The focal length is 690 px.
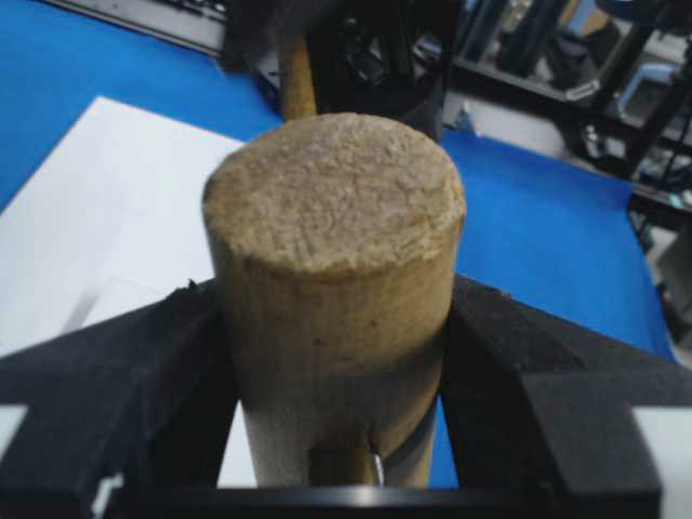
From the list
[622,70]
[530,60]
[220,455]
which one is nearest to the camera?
[220,455]

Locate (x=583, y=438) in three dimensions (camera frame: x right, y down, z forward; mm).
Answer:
(30, 22, 83)

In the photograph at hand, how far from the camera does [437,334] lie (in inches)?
4.37

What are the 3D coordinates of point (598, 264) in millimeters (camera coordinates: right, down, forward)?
(233, 7, 606)

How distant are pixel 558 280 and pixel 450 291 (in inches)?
19.39

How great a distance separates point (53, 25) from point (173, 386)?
61.5cm

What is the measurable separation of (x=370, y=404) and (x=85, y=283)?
345mm

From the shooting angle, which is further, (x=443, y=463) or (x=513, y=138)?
(x=513, y=138)

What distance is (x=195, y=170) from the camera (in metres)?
0.53

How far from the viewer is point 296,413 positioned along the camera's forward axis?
0.11 metres

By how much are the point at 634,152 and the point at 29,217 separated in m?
0.63

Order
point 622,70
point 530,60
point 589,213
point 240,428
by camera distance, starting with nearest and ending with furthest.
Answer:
point 240,428 < point 589,213 < point 622,70 < point 530,60

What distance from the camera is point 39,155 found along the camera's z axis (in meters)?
0.49

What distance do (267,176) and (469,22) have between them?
1.86 metres

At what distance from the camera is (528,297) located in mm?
542

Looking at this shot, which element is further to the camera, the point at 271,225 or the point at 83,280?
the point at 83,280

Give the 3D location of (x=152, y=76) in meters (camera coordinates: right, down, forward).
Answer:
(-0.161, -0.160, 0.613)

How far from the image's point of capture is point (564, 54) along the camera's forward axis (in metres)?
2.97

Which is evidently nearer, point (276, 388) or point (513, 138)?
point (276, 388)

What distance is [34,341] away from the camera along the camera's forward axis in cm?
37.5

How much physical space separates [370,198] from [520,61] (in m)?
1.89

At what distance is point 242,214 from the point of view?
95 millimetres

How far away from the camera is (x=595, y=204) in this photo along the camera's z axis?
68.1 cm
